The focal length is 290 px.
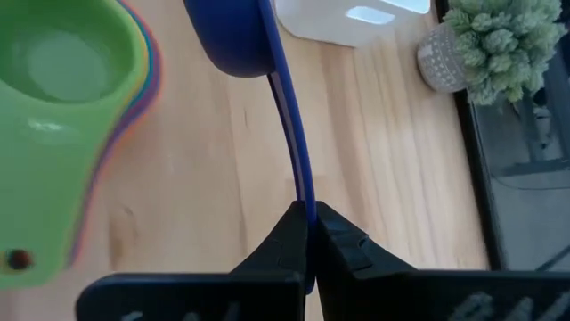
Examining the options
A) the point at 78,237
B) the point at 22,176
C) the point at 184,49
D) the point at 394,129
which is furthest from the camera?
the point at 394,129

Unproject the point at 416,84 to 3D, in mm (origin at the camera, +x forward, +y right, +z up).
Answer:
(409, 190, 111)

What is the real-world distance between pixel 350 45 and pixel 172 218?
0.884 ft

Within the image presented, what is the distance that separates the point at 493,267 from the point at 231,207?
0.441 m

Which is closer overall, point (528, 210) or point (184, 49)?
point (184, 49)

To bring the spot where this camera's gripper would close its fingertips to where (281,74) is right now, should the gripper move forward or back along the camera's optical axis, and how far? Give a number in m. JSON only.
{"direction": "back", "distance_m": 0.030}

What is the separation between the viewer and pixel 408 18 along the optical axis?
0.284 metres

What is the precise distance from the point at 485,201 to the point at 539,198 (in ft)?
0.503

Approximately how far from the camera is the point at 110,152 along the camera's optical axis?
18.8cm

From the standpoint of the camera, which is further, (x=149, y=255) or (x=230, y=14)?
(x=149, y=255)

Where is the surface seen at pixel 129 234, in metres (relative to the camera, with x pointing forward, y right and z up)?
(0.187, -0.100, -0.048)

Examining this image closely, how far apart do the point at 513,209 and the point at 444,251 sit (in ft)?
0.569

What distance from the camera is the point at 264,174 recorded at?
0.822 feet

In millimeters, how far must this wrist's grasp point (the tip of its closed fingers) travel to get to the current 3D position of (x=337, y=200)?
190

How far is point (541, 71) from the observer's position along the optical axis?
0.356 metres

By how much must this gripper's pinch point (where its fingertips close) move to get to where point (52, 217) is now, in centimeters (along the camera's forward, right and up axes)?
(1.0, -10.7, -0.5)

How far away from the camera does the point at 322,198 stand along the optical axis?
0.283 meters

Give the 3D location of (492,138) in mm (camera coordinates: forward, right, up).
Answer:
(460, 338, 38)

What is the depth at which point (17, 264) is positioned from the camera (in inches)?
4.50

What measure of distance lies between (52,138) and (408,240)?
35.5cm

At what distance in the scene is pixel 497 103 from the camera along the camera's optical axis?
1.565 feet

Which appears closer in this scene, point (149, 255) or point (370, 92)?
point (149, 255)

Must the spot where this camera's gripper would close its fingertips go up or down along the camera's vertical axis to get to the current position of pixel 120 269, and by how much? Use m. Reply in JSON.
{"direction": "down", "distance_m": 0.050}

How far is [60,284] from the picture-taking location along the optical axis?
16.4 centimetres

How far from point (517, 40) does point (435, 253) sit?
0.271m

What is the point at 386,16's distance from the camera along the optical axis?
277 mm

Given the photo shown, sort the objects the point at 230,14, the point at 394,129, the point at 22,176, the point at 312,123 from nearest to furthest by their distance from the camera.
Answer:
the point at 230,14, the point at 22,176, the point at 312,123, the point at 394,129
